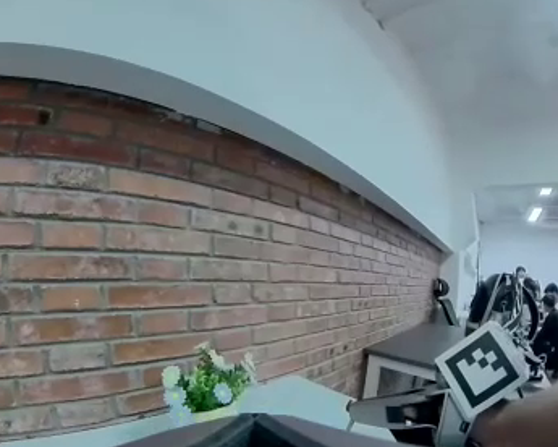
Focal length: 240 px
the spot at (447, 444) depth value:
15.3 centimeters
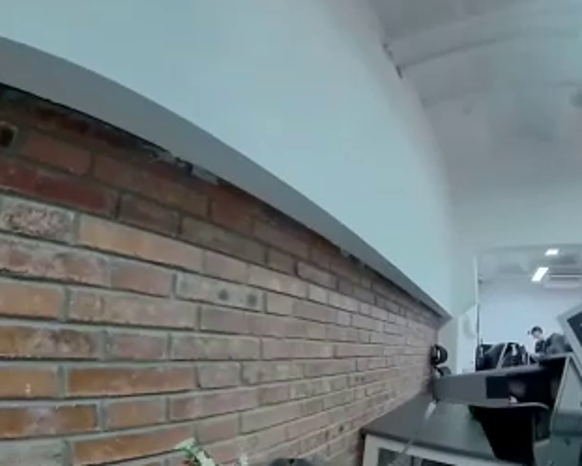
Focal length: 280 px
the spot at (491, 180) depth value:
267.8 centimeters
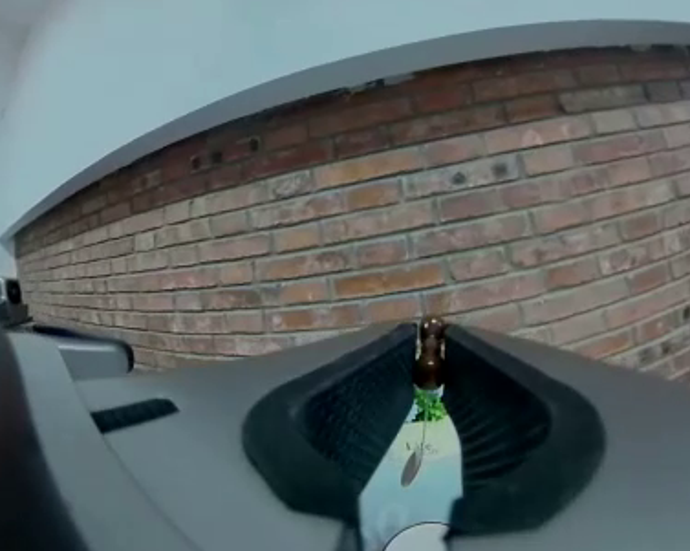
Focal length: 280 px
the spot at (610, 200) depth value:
36.3 centimeters
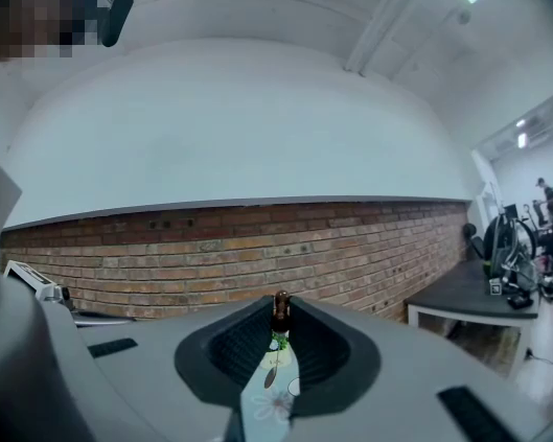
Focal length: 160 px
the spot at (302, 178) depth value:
68.9 centimeters
